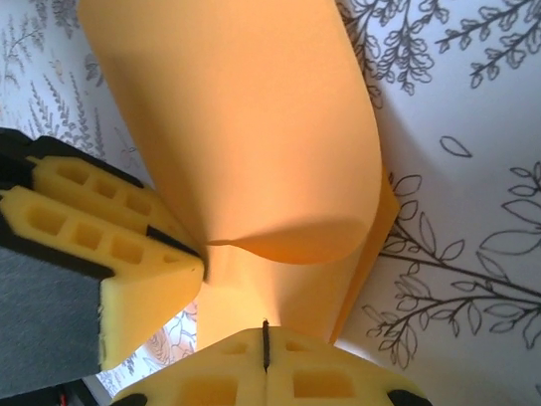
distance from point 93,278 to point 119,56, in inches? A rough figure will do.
3 in
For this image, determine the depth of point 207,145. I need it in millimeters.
114 mm
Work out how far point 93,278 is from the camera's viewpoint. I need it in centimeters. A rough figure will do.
9 cm
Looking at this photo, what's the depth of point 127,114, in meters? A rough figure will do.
0.14 m
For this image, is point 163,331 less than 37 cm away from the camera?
Yes
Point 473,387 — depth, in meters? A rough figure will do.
0.08 m
